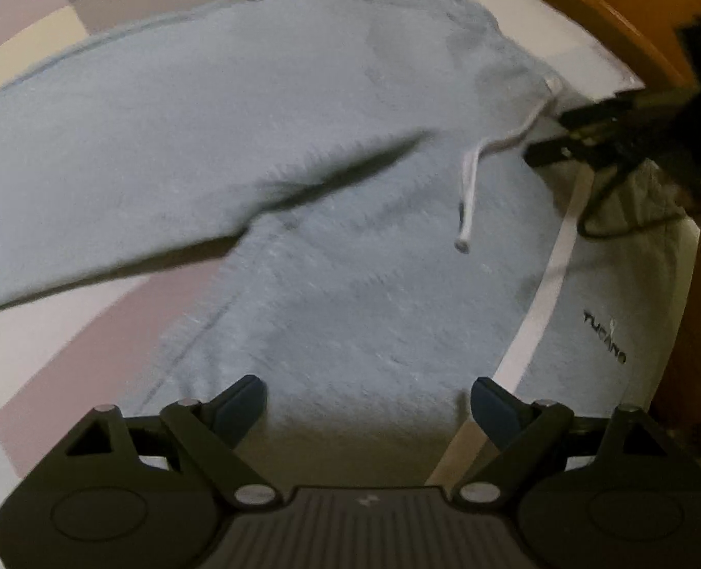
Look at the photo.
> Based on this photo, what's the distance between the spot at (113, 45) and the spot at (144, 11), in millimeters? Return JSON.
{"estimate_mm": 62}
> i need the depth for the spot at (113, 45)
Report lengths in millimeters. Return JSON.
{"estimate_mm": 226}
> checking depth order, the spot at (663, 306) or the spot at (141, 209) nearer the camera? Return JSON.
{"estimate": "spot at (141, 209)"}
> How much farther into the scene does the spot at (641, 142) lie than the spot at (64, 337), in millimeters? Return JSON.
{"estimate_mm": 57}
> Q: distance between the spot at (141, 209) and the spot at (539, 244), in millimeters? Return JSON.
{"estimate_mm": 240}
